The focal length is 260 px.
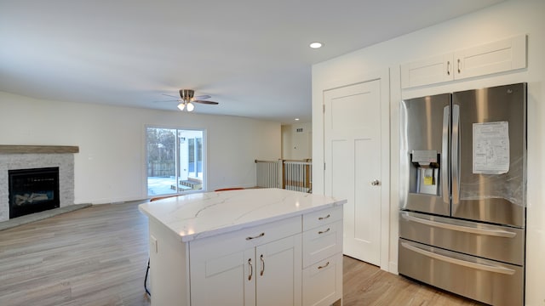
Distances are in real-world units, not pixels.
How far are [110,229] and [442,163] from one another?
478 centimetres

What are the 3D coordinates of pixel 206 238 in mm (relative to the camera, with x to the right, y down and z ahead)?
(-335, 435, 1335)

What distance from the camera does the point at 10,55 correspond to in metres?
3.03

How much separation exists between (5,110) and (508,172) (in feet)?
25.1

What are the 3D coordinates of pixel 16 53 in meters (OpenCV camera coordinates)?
(-2.90, -1.13, 2.98)

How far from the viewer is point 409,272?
2559mm

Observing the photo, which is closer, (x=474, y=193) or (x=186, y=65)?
(x=474, y=193)

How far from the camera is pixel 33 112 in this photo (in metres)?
5.46

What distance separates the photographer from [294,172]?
7.57 metres

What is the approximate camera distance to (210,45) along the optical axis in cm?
285

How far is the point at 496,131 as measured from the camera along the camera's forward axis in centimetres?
203

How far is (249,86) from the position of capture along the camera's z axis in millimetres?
4586

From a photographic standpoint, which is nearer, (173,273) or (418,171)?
(173,273)

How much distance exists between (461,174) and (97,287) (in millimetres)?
3451

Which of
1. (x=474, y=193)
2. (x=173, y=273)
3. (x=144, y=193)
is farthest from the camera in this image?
(x=144, y=193)

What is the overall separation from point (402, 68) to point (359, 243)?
1979 millimetres

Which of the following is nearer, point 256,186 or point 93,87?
point 93,87

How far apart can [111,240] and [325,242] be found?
130 inches

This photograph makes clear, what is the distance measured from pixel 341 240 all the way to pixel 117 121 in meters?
6.39

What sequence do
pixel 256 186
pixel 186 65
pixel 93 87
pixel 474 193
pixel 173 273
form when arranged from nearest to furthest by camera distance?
pixel 173 273
pixel 474 193
pixel 186 65
pixel 93 87
pixel 256 186

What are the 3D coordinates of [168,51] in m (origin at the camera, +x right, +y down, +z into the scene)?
(-1.19, -1.16, 2.99)

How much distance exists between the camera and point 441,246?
234 cm

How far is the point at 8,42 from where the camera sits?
2.67 metres
